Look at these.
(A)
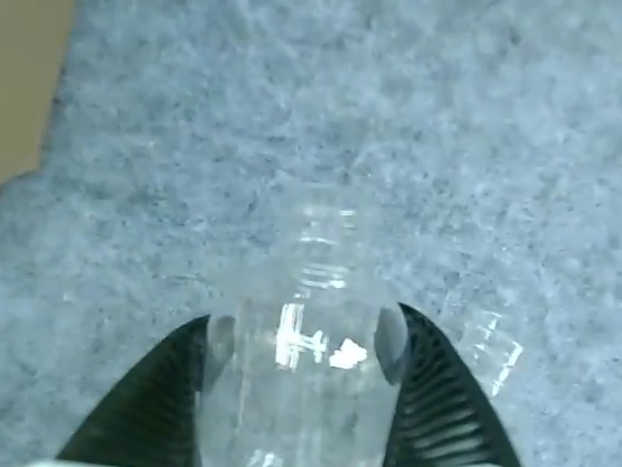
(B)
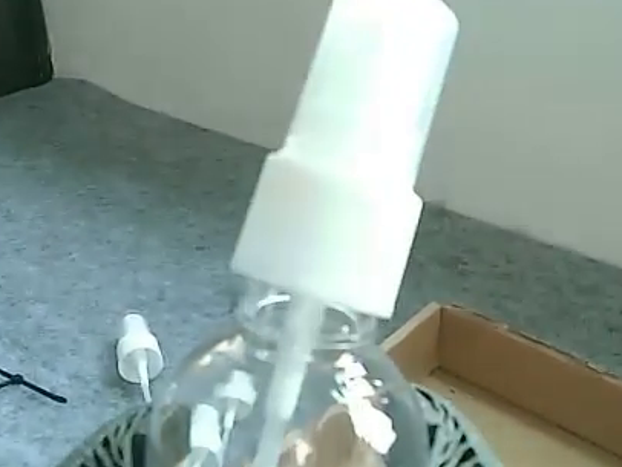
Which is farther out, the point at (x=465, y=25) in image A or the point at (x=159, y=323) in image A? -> The point at (x=159, y=323) in image A.
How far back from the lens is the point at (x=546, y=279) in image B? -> Approximately 452 mm.
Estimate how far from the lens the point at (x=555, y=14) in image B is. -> Approximately 436 mm.
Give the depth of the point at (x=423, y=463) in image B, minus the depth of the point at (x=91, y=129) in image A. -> -45 mm.
